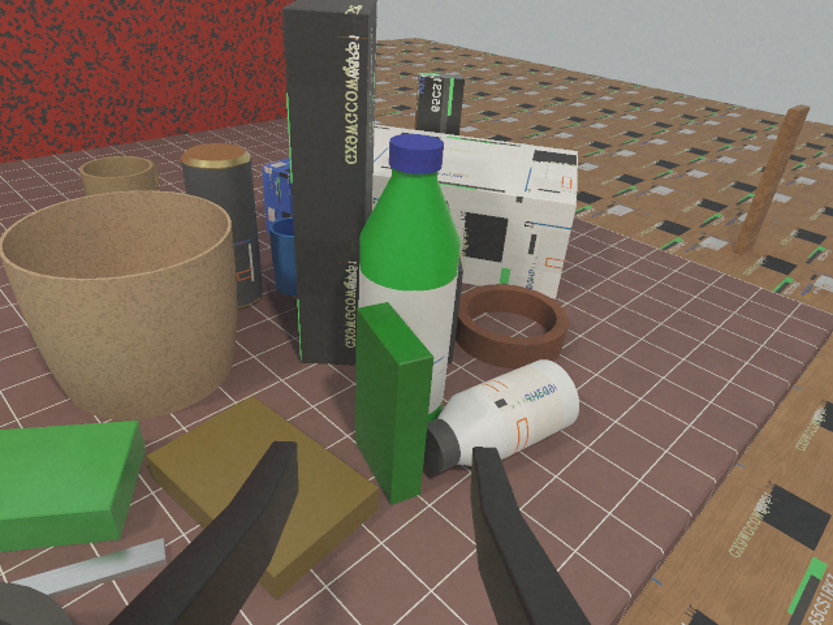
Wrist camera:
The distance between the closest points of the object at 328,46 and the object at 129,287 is 4.2 cm.
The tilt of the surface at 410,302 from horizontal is 90 deg.
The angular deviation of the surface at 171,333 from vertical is 3 deg.
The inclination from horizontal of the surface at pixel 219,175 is 89 deg.
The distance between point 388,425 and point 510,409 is 8.2 cm.
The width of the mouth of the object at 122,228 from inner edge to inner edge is 13.3 cm.
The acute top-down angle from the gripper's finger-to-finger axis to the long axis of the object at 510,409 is 36 deg.
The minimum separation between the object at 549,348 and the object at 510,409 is 3.8 cm.
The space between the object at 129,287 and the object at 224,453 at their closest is 3.6 cm.
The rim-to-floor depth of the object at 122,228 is 11.0 cm.
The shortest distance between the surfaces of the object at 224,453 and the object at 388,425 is 0.8 cm.
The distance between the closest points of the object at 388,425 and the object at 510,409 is 0.8 cm.
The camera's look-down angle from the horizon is 32 deg.
